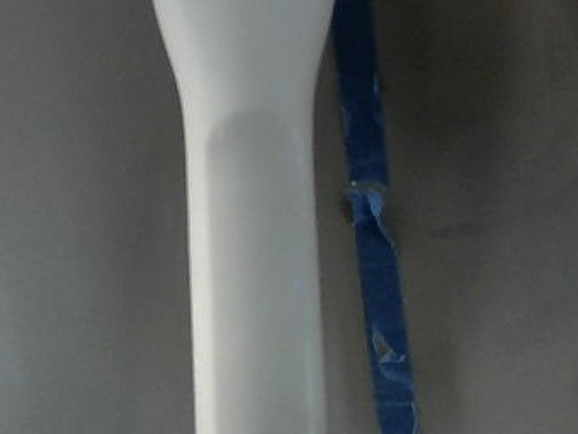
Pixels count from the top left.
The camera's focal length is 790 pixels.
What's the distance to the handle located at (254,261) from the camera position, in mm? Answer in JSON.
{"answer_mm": 140}
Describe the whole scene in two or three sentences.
A smooth, white, handle-like object runs down the picture, wider at the top and narrower below. To its right, a strip of blue tape with torn and wrinkled spots runs along a plain grey surface. The lighting is dim and the image is slightly blurry.
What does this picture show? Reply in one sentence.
It shows a smooth white object with a long, straight section, next to a worn strip of blue tape on a grey surface.
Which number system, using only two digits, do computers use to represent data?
The binary system.
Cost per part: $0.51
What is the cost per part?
The cost per part is $0.51.
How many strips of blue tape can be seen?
There is one strip of blue tape.
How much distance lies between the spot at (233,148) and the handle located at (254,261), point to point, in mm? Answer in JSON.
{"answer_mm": 20}
